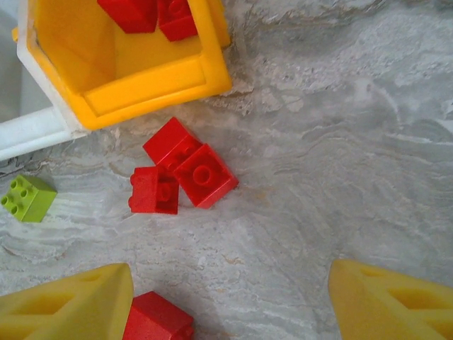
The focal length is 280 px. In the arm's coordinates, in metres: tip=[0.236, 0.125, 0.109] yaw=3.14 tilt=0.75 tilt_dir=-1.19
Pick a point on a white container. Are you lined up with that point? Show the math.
White container: pixel (33, 125)
Where the gripper would land if lowered vertically: (278, 257)
Offset right in the image ≈ -0.181 m
Offset up in the image ≈ 0.103 m
Image right, in the arm's axes = (cos(yaw), sin(yaw)) = (cos(3.14), sin(3.14)) = (-1.000, 0.002)
Image up, in the arm's axes = (-sin(yaw), cos(yaw)) = (-0.002, -1.000)
Move = offset right × image right + offset up × image up = -0.181 × (-1.000, 0.002) + 0.103 × (-0.002, -1.000) = (0.181, -0.103) m
Target = tip + move = (0.236, 0.125) + (0.181, -0.103) = (0.417, 0.022) m
Distance to move = √(0.181² + (-0.103)²) = 0.208 m
Lined up (within 0.02 m)? 0.208 ≥ 0.02, so no
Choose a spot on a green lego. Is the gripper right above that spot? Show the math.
Green lego: pixel (29, 198)
Where the gripper would land if lowered vertically: (278, 257)
Offset right in the image ≈ -0.205 m
Offset up in the image ≈ 0.049 m
Image right, in the arm's axes = (cos(yaw), sin(yaw)) = (cos(3.14), sin(3.14)) = (-1.000, 0.002)
Image up, in the arm's axes = (-sin(yaw), cos(yaw)) = (-0.002, -1.000)
Move = offset right × image right + offset up × image up = -0.205 × (-1.000, 0.002) + 0.049 × (-0.002, -1.000) = (0.205, -0.049) m
Target = tip + move = (0.236, 0.125) + (0.205, -0.049) = (0.441, 0.076) m
Distance to move = √(0.205² + (-0.049)²) = 0.211 m
Lined up (within 0.02 m)? 0.211 ≥ 0.02, so no
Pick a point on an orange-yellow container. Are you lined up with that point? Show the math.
Orange-yellow container: pixel (128, 79)
Where the gripper would land if lowered vertically: (278, 257)
Offset right in the image ≈ -0.088 m
Offset up in the image ≈ 0.121 m
Image right, in the arm's axes = (cos(yaw), sin(yaw)) = (cos(3.14), sin(3.14)) = (-1.000, 0.002)
Image up, in the arm's axes = (-sin(yaw), cos(yaw)) = (-0.002, -1.000)
Move = offset right × image right + offset up × image up = -0.088 × (-1.000, 0.002) + 0.121 × (-0.002, -1.000) = (0.088, -0.121) m
Target = tip + move = (0.236, 0.125) + (0.088, -0.121) = (0.324, 0.004) m
Distance to move = √(0.088² + (-0.121)²) = 0.150 m
Lined up (within 0.02 m)? 0.150 ≥ 0.02, so no
